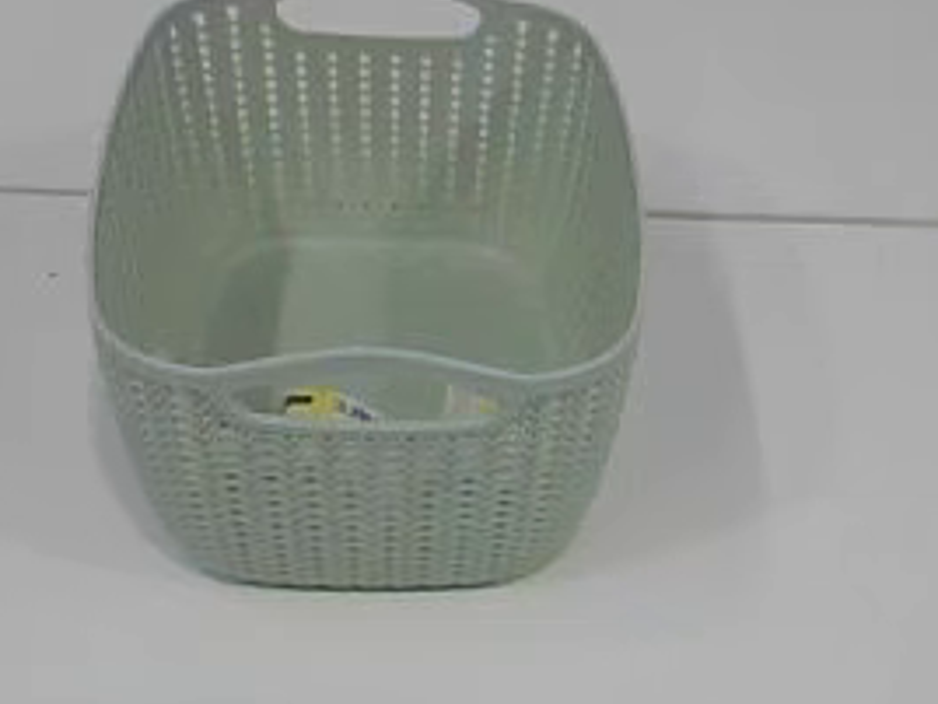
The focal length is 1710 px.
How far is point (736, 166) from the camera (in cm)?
69.2
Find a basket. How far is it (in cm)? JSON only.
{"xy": [369, 239], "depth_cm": 62.9}
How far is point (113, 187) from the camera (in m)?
0.511
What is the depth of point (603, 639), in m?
0.501
